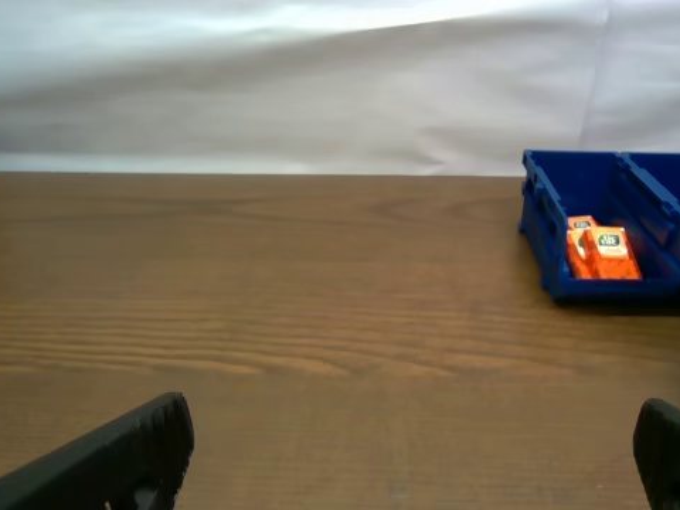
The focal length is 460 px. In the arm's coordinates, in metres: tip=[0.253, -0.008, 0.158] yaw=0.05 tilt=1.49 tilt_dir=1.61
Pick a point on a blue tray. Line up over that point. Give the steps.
Blue tray: pixel (537, 213)
Where the gripper would land: below the picture
Error right in the picture ≈ 0.104 m
Error up in the picture ≈ 0.319 m
Picture right, in the arm's axes = (cos(yaw), sin(yaw)) = (cos(0.05), sin(0.05)) = (0.999, 0.050)
Picture up, in the arm's axes = (-sin(yaw), cos(yaw)) = (-0.050, 0.999)
Move = error right × picture right + error up × picture up = 0.104 × (0.999, 0.050) + 0.319 × (-0.050, 0.999) = (0.088, 0.324) m
Target = tip + move = (0.253, -0.008) + (0.088, 0.324) = (0.341, 0.316) m
Distance to move = √(0.088² + 0.324²) = 0.336 m
Lined up before moving (within 0.02 m)? 0.336 ≥ 0.02, so no
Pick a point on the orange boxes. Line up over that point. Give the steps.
Orange boxes: pixel (605, 254)
Where the gripper would land: below the picture
Error right in the picture ≈ 0.155 m
Error up in the picture ≈ 0.274 m
Picture right, in the arm's axes = (cos(yaw), sin(yaw)) = (cos(0.05), sin(0.05)) = (0.999, 0.050)
Picture up, in the arm's axes = (-sin(yaw), cos(yaw)) = (-0.050, 0.999)
Move = error right × picture right + error up × picture up = 0.155 × (0.999, 0.050) + 0.274 × (-0.050, 0.999) = (0.141, 0.281) m
Target = tip + move = (0.253, -0.008) + (0.141, 0.281) = (0.394, 0.273) m
Distance to move = √(0.141² + 0.281²) = 0.314 m
Lined up before moving (within 0.02 m)? 0.314 ≥ 0.02, so no
